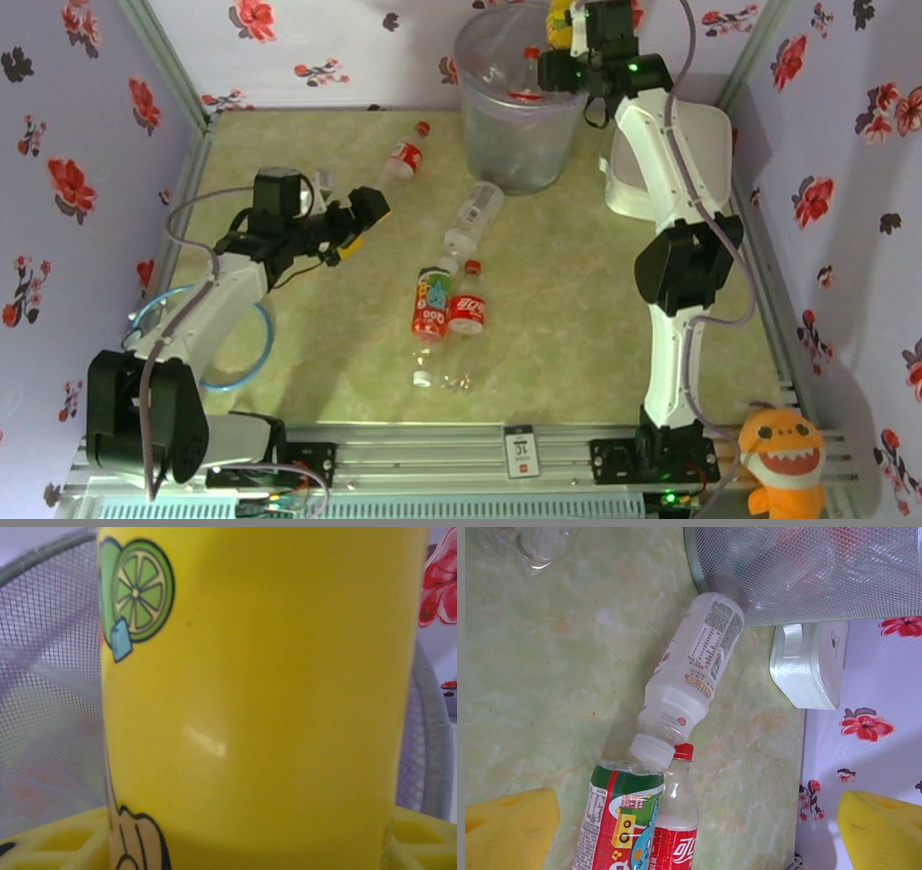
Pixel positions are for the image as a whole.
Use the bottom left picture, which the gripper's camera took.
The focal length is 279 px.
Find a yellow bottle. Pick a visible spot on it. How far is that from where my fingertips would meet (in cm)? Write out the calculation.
Where the fingertips would meet: pixel (235, 807), depth: about 9.3 cm
Yellow bottle: pixel (257, 698), depth: about 4.8 cm
Forward = object depth - fingertip depth = 4.8 - 9.3 = -4.5 cm
Right of the fingertips: about 0.3 cm
Down from the fingertips: about -3.6 cm
Distance = sqrt(forward^2 + right^2 + down^2) = sqrt((-4.5)^2 + 0.3^2 + (-3.6)^2) = 5.8 cm
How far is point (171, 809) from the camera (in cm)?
5.3
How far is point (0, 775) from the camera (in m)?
0.181
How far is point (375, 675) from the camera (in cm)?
5.1
